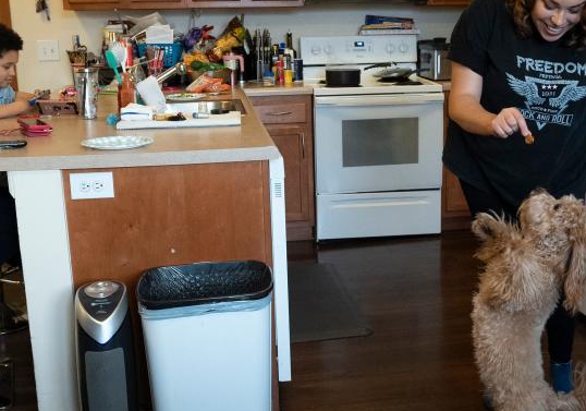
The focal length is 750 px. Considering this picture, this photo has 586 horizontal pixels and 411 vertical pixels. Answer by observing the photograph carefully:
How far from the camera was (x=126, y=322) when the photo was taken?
1.94m

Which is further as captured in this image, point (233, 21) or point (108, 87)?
point (233, 21)

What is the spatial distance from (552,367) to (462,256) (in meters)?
1.73

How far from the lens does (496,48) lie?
1.95 meters

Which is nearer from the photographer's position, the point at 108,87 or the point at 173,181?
the point at 173,181

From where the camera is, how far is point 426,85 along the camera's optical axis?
168 inches

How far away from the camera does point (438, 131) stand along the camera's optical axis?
167 inches

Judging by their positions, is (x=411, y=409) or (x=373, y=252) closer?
(x=411, y=409)

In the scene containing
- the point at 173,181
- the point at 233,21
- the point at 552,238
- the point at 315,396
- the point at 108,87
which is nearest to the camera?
the point at 552,238

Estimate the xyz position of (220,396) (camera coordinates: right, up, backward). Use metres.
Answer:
(-0.19, -0.49, -1.94)

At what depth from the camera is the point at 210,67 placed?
4150mm

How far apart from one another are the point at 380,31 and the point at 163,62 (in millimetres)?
1394

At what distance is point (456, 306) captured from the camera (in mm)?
3229

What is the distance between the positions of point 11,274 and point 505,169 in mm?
2474

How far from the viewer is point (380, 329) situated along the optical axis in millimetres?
2998

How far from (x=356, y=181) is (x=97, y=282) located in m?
2.42

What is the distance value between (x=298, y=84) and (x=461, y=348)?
2.13 metres

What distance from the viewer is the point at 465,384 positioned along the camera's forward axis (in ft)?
8.28

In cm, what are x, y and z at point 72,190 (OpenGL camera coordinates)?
(-59, 4, -202)

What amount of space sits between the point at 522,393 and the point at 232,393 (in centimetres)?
72

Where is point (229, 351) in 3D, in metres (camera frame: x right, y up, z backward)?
(-0.16, -0.37, -1.90)

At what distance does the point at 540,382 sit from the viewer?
1862 millimetres

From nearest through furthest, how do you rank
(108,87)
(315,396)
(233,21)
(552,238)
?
(552,238), (315,396), (108,87), (233,21)
